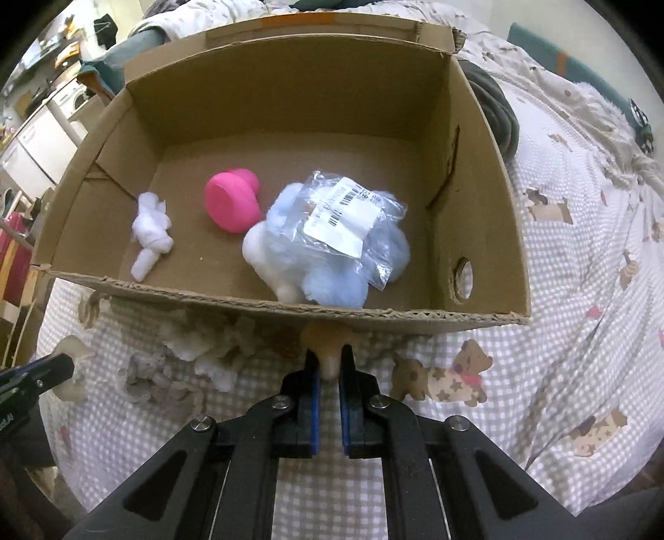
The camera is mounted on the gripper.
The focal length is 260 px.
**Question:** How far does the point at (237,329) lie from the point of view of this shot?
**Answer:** Roughly 14.9 cm.

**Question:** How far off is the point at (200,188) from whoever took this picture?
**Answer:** The point at (200,188) sits about 20.1 cm away.

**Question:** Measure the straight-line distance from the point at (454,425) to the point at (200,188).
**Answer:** Roughly 24.7 cm.

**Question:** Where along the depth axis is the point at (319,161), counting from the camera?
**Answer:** 20.1 cm or so.

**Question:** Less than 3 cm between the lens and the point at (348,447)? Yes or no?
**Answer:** No.

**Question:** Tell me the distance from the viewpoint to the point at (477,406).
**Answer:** Maybe 12.4 cm.

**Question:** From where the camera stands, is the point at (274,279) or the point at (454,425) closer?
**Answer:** Looks like the point at (454,425).

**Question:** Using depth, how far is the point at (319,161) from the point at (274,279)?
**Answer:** That's roughly 12.0 cm.

